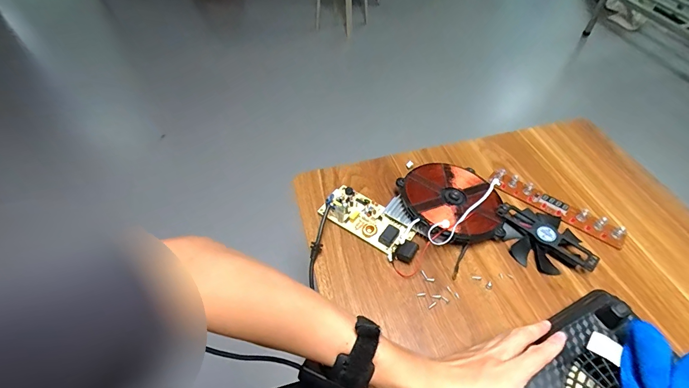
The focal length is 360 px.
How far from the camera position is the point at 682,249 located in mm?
514

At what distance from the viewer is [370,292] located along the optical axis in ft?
1.584

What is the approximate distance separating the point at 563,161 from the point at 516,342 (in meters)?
0.393

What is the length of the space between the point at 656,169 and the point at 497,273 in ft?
7.452

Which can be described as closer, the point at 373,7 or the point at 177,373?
the point at 177,373

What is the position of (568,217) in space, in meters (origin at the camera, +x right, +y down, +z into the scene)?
(0.345, 0.037, 0.547)

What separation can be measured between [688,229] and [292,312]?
61.9 cm

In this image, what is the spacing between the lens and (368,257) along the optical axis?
1.695ft

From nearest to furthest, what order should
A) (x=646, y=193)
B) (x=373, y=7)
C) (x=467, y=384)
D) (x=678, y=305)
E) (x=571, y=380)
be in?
1. (x=467, y=384)
2. (x=571, y=380)
3. (x=678, y=305)
4. (x=646, y=193)
5. (x=373, y=7)

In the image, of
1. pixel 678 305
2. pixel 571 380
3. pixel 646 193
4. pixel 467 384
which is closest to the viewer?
pixel 467 384

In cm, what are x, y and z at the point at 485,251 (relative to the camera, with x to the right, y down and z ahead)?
(20.5, 8.3, 51.5)

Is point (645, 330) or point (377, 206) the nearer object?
point (645, 330)

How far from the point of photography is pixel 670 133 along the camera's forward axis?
2051 millimetres

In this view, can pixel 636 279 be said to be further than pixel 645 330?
Yes

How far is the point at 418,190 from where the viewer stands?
548 millimetres

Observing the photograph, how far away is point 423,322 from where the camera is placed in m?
0.452

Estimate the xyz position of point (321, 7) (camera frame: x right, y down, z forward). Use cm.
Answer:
(-14.5, -115.9, 221.5)

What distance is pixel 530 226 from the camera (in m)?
0.521

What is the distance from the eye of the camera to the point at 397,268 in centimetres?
50.0

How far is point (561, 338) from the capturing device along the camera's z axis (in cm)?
37.4

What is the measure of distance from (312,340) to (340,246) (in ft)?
0.742

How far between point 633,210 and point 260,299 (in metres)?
0.595

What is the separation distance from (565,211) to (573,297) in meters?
0.142
